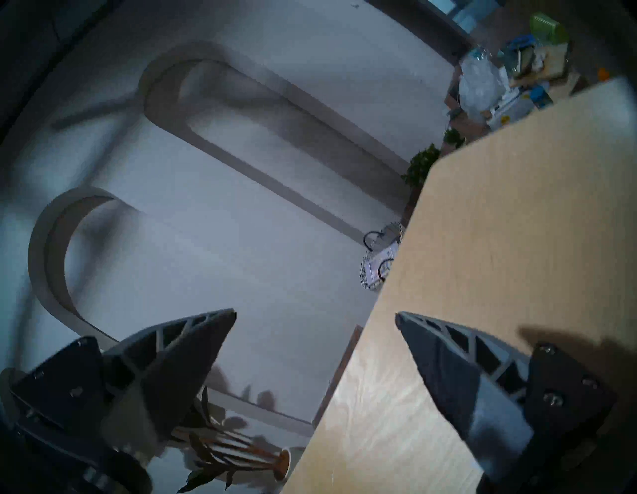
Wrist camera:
Operator: Pixel (134, 144) is how far from the camera?
Robot: about 1.31 m
Operator: How far back from the lens is pixel (85, 228)?
Robot: about 1.33 m
Operator: Check: pixel (304, 181) nearer than 0.8 m to camera? True or false?
Robot: false
Operator: If you stretched a string from pixel (304, 181) straight to pixel (134, 144), how long would it be?
Robot: about 1.14 m
Operator: Along the viewing direction, how far away is pixel (213, 255)?
Robot: about 1.56 m
Operator: camera distance: pixel (377, 269) less than pixel (280, 113)? True or false?
Robot: true
